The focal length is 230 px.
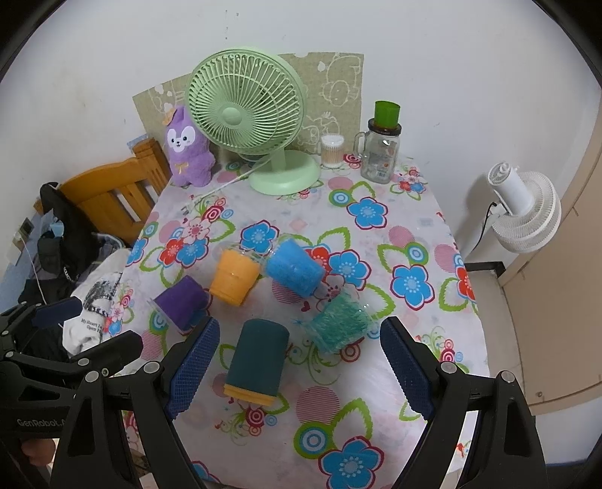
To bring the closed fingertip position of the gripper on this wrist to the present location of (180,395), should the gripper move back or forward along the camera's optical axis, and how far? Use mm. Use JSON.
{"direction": "back", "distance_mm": 60}

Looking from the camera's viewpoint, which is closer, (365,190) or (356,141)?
(365,190)

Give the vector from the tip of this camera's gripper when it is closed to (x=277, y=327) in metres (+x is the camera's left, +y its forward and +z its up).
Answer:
(0.029, 0.159, -0.053)

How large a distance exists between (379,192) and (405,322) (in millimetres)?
297

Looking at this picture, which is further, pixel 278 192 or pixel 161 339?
pixel 278 192

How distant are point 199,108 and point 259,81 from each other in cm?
12.6

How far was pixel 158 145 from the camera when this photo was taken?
53.0cm

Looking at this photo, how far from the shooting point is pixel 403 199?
46.6 centimetres

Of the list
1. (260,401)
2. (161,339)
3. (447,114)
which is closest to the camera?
(260,401)

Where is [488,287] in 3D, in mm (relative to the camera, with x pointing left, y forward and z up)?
(-1155, 1058, -184)

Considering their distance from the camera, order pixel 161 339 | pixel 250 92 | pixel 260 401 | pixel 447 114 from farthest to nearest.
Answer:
pixel 447 114
pixel 161 339
pixel 250 92
pixel 260 401

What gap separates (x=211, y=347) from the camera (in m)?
0.106

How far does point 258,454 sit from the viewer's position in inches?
8.83

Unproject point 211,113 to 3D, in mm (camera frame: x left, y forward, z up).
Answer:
(145, 310, 240)

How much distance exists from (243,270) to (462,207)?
833 mm

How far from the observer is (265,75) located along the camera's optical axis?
250 mm

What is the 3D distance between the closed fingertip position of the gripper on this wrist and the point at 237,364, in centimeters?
17.7

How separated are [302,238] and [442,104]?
525 mm

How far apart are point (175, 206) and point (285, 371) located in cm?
46.7

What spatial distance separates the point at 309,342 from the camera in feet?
1.037

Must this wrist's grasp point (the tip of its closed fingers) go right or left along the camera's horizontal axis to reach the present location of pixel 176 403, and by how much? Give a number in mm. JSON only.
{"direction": "left", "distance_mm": 47}

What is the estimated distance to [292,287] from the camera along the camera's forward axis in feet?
1.095

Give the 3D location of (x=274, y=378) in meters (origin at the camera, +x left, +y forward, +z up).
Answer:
(0.030, 0.253, -0.146)

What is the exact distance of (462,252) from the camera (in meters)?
0.724

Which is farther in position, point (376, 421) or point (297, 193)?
point (297, 193)

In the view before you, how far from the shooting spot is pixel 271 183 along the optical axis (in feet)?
1.626

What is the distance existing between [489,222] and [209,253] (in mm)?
801
